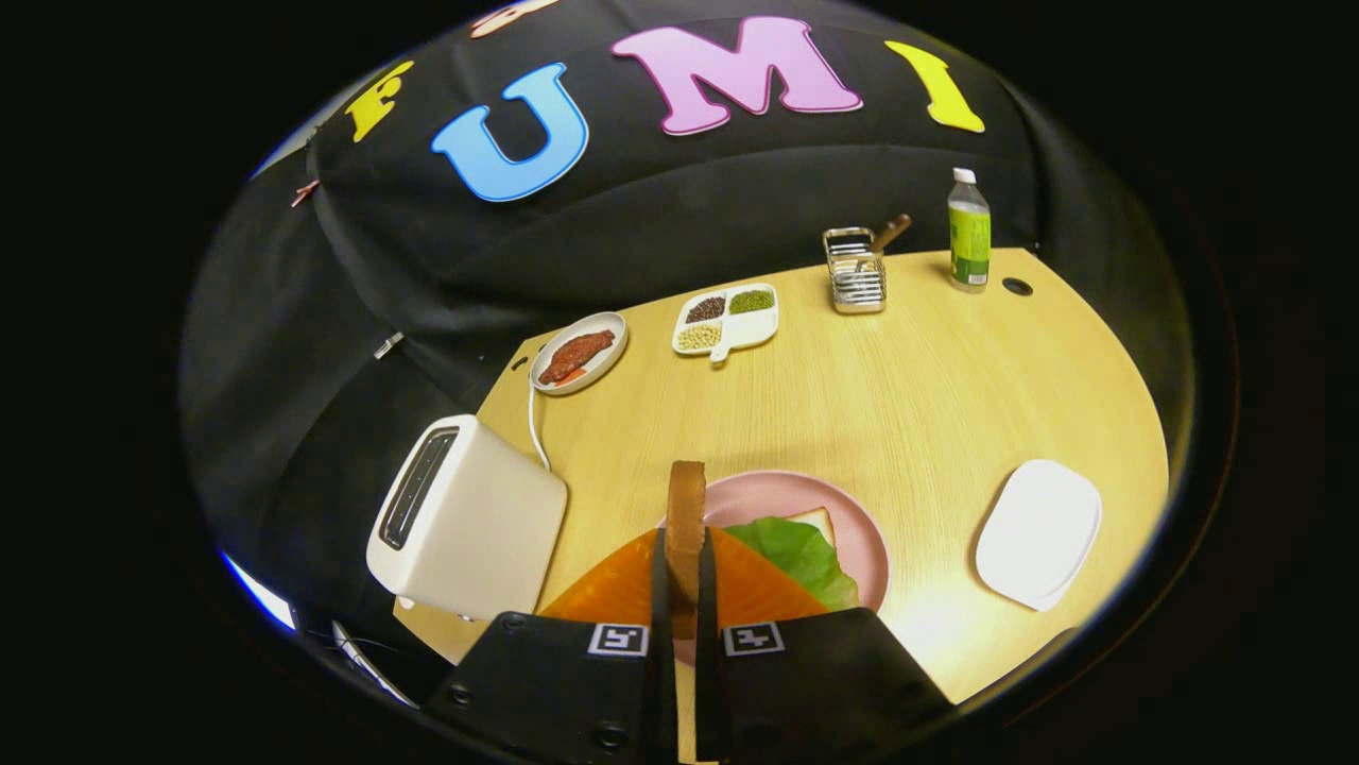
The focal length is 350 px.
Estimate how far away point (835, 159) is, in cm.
42.1
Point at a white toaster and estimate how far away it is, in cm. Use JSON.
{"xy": [474, 506], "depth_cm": 24.7}
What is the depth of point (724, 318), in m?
0.500
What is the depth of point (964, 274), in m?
0.348
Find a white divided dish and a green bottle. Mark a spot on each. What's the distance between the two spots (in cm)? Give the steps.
White divided dish: at (747, 327), depth: about 47.2 cm
Green bottle: at (964, 248), depth: about 31.6 cm
Gap in the image plane: about 31.5 cm
Depth gap = 47.2 - 31.6 = 15.6 cm
Distance = sqrt(gap in the image plane^2 + depth gap^2) = sqrt(31.5^2 + 15.6^2) = 35.2 cm
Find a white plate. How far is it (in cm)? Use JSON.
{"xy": [597, 322], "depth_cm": 65.0}
